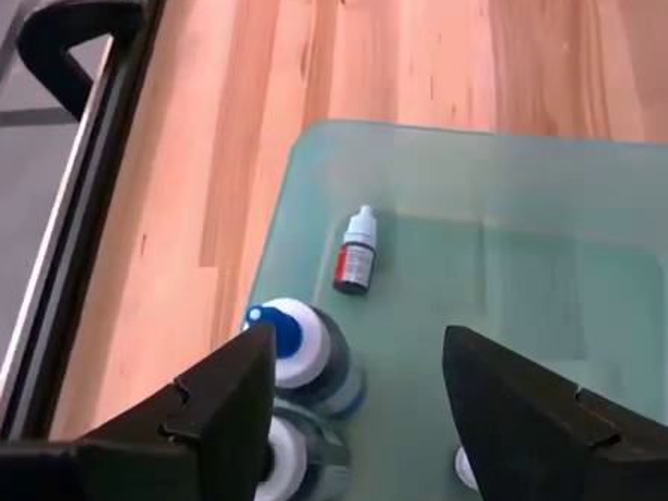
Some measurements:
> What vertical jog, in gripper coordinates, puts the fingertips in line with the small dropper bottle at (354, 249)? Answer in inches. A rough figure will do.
1 inch down
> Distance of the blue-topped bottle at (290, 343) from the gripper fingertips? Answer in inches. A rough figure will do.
2 inches
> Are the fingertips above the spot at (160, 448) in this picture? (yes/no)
yes
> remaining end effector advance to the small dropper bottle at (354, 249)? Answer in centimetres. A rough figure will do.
14 centimetres
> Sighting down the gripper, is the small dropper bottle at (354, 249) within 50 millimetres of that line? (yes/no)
yes
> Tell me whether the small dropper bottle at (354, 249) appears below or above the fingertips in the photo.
above
